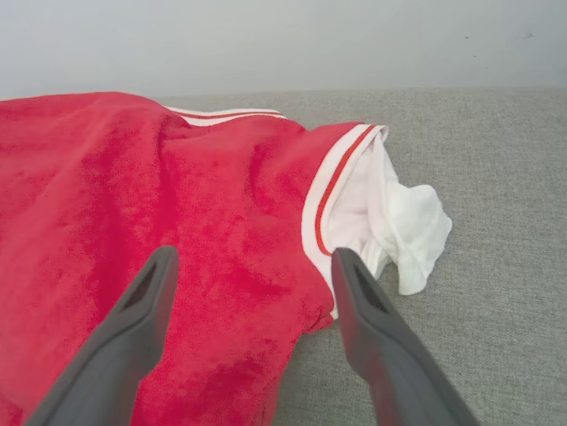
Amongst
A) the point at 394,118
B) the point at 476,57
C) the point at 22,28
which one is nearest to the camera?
the point at 394,118

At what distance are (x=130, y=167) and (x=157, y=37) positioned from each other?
416mm

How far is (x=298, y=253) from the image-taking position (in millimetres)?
190

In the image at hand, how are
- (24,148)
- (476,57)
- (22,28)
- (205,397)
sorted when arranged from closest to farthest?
1. (205,397)
2. (24,148)
3. (476,57)
4. (22,28)

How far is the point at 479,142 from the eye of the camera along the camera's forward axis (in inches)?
10.86

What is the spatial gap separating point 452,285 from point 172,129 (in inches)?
7.20

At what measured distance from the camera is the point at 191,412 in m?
0.155

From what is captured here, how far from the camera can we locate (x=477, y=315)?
19.4 centimetres

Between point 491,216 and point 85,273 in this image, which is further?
point 491,216

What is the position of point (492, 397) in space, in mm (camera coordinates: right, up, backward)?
(86, -77, -172)

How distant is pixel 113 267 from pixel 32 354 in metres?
0.048

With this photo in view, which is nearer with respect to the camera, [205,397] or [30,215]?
[205,397]

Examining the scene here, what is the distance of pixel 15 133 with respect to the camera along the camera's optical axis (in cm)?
23.6

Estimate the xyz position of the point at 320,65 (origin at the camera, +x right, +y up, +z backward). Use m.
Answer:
(0.050, 0.202, -0.530)

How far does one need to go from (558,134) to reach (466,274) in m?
0.144

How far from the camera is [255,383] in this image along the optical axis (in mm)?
160

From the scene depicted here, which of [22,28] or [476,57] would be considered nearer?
[476,57]

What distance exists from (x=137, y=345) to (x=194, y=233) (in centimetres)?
12.3

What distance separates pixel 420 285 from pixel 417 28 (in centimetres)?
38.7

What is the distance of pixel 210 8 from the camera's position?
1.628ft

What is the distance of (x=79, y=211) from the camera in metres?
0.185

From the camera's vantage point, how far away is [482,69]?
0.495 m

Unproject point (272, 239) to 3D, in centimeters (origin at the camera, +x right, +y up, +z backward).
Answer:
(-0.6, -1.3, -19.3)
